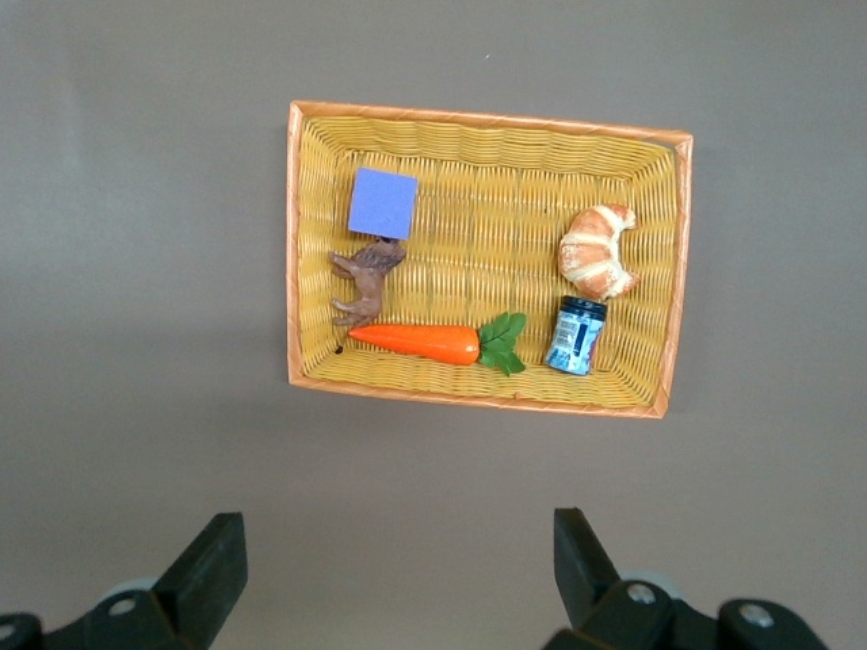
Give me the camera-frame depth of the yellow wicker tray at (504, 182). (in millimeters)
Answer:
Estimated at 566 millimeters.
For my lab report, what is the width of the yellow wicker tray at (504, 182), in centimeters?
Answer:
roughly 39.3 centimeters
